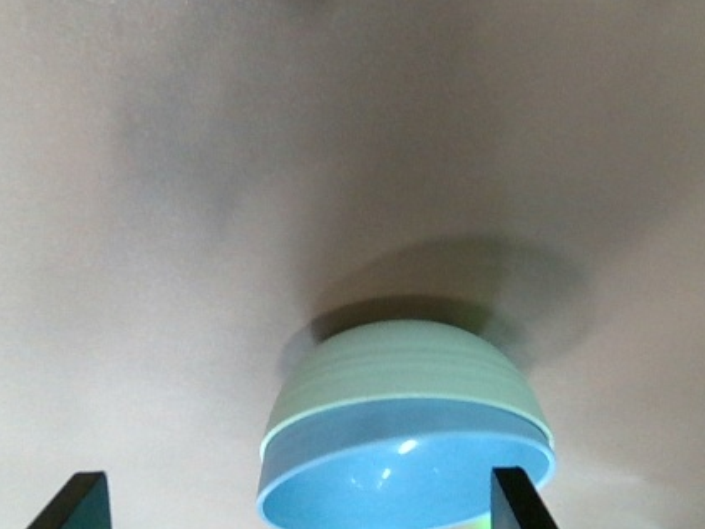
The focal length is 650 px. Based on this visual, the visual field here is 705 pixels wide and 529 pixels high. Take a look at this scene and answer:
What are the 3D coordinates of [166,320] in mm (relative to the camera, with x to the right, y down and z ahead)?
(-90, 27, 313)

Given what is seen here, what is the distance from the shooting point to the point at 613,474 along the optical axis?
489 millimetres

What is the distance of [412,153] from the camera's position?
228mm

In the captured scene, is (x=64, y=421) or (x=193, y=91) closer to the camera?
(x=193, y=91)

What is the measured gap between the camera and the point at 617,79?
20.2cm

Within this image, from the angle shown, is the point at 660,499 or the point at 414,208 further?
the point at 660,499

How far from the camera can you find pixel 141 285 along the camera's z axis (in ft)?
0.952

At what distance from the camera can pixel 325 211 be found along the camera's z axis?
0.827ft

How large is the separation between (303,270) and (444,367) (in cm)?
7.3

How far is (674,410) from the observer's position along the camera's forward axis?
40.0 cm

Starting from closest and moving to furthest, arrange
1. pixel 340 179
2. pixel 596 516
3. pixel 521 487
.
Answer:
pixel 521 487, pixel 340 179, pixel 596 516

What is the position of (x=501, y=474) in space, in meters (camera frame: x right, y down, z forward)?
(0.033, 0.047, 0.145)

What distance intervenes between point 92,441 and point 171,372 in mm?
119

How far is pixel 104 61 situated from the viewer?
0.641ft

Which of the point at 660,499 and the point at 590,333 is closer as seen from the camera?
the point at 590,333

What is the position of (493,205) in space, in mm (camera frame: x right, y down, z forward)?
(54, -23, 249)

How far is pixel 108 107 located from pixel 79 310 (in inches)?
5.14

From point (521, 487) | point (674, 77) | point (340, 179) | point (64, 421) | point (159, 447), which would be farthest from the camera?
point (159, 447)

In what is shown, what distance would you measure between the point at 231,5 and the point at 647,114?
0.138 meters

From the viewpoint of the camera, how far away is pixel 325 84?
0.666 ft

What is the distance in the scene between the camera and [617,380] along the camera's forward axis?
36.7cm

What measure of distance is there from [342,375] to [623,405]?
21.4cm

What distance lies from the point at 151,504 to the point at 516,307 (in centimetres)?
37.6
